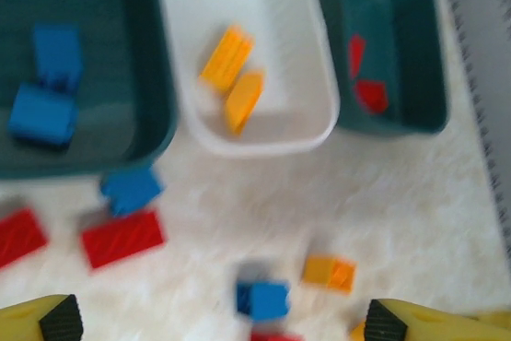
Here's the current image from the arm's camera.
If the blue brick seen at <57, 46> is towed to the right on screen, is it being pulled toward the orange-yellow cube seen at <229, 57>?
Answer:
Yes
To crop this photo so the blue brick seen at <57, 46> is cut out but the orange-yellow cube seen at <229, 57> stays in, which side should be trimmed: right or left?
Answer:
Left
